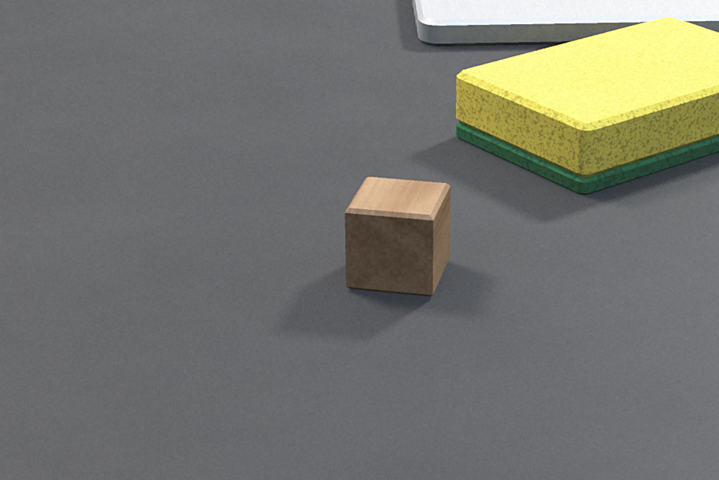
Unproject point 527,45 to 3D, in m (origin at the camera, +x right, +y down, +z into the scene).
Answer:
(0.071, -0.083, 0.763)

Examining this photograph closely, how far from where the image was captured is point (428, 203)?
54.3cm

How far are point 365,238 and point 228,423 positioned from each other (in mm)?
88

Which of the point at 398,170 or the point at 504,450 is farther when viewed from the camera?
the point at 398,170

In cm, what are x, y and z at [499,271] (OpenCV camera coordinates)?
(4.4, 1.0, 56.3)

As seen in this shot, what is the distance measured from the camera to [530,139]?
0.630m

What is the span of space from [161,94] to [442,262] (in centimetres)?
19.9

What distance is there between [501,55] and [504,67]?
94 mm

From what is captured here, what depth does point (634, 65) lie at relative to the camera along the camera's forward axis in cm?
65.9

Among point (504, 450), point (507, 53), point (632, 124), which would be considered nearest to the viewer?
point (504, 450)

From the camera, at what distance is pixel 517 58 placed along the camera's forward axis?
668 millimetres

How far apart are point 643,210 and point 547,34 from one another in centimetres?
17.4

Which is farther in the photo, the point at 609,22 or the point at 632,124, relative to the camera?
the point at 609,22

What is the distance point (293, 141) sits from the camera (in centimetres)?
66.5

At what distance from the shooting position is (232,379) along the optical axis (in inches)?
19.75

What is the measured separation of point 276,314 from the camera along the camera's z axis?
0.537 m

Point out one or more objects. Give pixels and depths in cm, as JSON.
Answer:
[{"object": "cube", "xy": [398, 236], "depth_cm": 54.0}]

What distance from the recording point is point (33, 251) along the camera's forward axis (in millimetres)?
580
